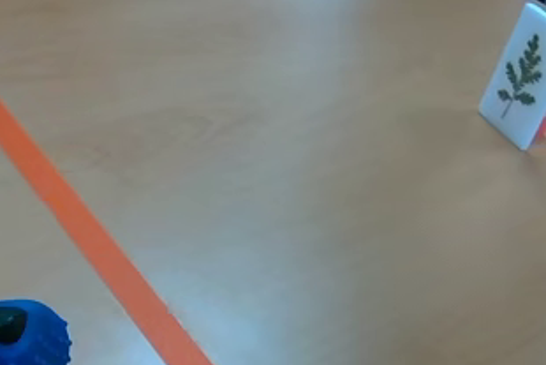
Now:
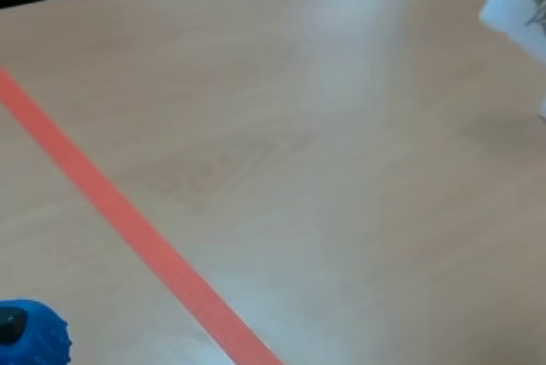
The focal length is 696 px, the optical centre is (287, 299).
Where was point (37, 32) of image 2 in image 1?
out of view
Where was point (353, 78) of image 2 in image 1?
[297, 61]
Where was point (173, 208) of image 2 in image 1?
[101, 180]
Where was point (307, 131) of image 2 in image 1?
[245, 111]
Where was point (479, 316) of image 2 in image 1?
[394, 306]
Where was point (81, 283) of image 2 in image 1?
out of view
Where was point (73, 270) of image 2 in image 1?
out of view
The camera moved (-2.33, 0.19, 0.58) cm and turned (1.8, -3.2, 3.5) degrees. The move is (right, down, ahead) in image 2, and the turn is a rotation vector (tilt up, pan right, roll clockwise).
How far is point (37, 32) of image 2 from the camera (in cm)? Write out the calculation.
Same point in image 1: out of view, so can't triangulate
Depth ≈ 52.4 cm
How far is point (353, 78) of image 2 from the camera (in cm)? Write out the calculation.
Same point in image 1: (297, 61)
Lens distortion: small
Corrected for the turn = (297, 61) rotated by (-1.8, 3.2, -3.5) degrees = (322, 83)
Parallax in x = 322 - 353 = -31 px
Pixels from centre = 322 - 287 = 35 px
Depth = (focal length × move right - pixels from centre × move ahead) / parallax = (696 × (-2.33) - 35 × 0.58) / (-31) = (-1621.68 - 20.3) / (-31) = -1641.98 / (-31) = 53.0 cm
